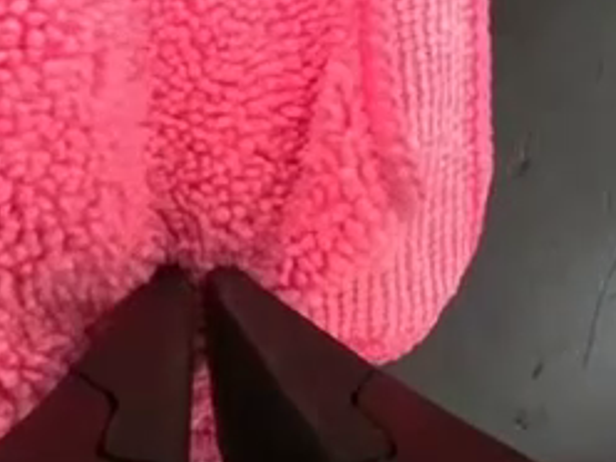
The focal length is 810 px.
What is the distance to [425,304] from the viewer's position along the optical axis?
12.4 centimetres

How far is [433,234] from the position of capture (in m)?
0.123

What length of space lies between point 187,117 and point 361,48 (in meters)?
0.028

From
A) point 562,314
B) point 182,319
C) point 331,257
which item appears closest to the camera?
point 182,319

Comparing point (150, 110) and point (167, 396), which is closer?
point (167, 396)

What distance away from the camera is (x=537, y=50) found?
15.6 centimetres

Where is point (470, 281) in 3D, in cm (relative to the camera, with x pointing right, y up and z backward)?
(2.7, -0.8, -14.8)

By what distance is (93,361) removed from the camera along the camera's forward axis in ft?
0.247

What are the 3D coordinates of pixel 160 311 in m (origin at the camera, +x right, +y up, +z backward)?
(-0.017, -0.009, -0.089)

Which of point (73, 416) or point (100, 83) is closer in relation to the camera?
point (73, 416)

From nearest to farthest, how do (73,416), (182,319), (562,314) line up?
(73,416)
(182,319)
(562,314)

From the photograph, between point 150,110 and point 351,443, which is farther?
point 150,110

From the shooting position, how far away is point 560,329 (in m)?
0.159

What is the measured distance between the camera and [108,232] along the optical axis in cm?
9.9

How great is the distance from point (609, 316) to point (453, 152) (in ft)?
0.198

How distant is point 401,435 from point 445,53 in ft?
0.229

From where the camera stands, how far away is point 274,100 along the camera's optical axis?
114 millimetres

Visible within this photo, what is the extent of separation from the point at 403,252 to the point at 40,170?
53 mm

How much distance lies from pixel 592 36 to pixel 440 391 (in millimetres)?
73

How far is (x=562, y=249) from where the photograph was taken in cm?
15.9

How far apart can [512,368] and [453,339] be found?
1.4 cm

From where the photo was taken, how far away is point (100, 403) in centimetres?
6.7

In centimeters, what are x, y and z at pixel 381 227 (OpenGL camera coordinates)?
(0.9, 0.1, -11.8)
